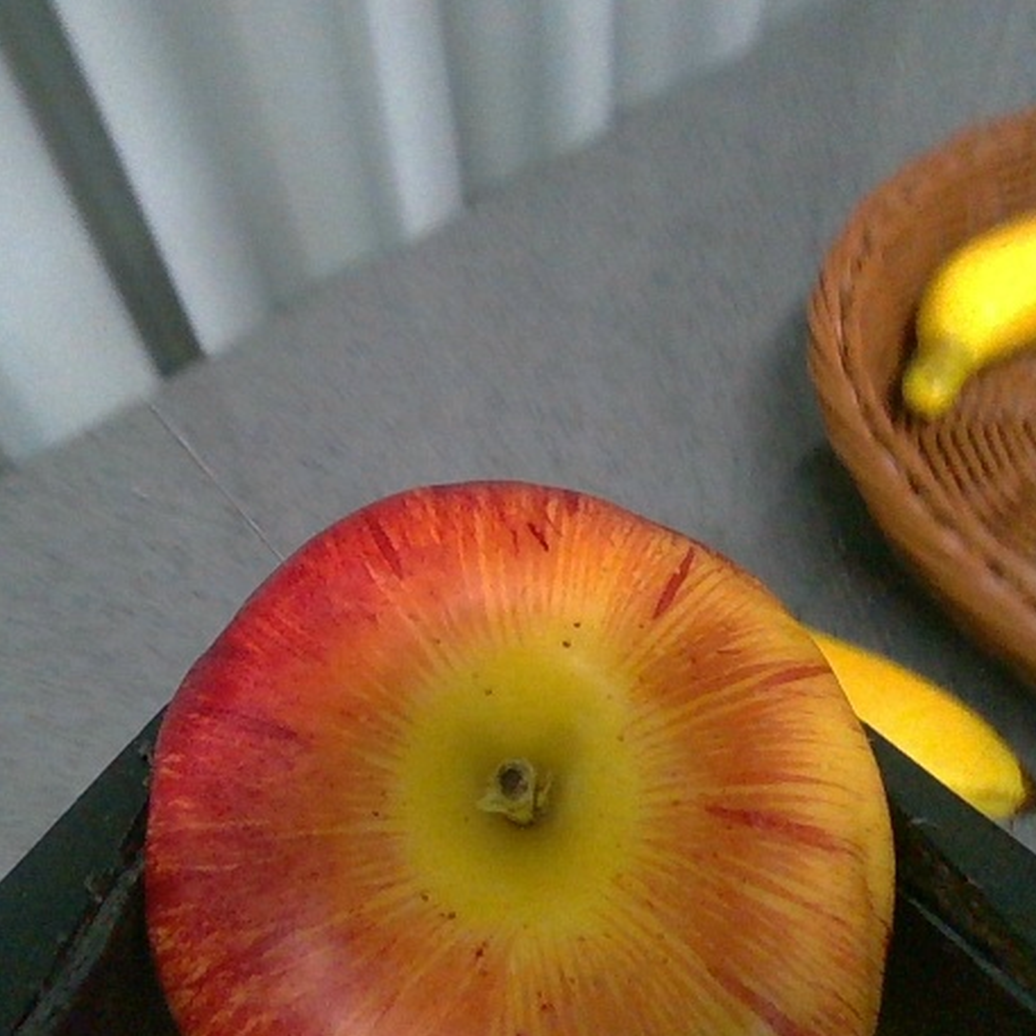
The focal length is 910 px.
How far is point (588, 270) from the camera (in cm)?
40.2
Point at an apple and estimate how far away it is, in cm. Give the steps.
Location: (511, 774)
Endpoints: (153, 765), (873, 765)
Apparent span = 873 − 153 = 720 px
Real span ≈ 5.6 cm
Depth = focal length × real span ÷ apparent span = 910 × 5.6 ÷ 720 = 7.1 cm
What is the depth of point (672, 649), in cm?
7.2
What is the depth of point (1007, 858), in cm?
7.1
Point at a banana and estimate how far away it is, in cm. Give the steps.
Location: (1034, 282)
Endpoints: (984, 235), (1033, 344)
Apparent span = √((1033 − 984)² + (344 − 235)²) = 120 px
Real span ≈ 4.0 cm
Depth = focal length × real span ÷ apparent span = 910 × 4.0 ÷ 120 = 30.3 cm
